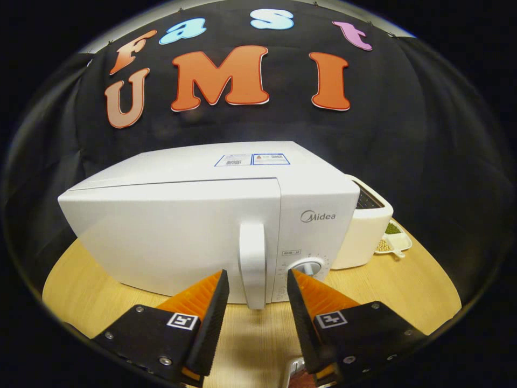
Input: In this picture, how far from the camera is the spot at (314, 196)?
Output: Roughly 13.8cm.
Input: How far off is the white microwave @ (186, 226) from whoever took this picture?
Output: Roughly 14.6cm.
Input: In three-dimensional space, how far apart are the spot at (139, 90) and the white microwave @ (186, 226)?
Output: Roughly 73.0cm.
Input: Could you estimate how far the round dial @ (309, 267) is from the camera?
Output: Roughly 17.1cm.
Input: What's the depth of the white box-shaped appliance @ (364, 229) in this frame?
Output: Roughly 24.2cm.
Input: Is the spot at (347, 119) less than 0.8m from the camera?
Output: Yes.
